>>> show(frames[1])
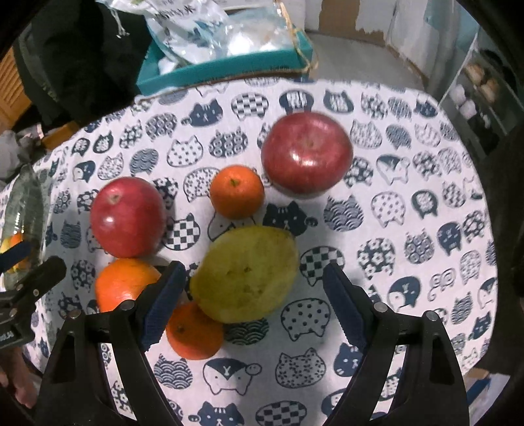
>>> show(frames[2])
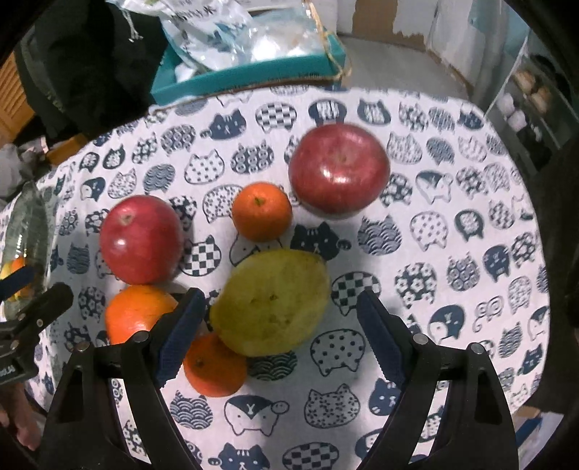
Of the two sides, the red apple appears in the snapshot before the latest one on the left.
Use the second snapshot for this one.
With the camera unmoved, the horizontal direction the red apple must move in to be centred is right.
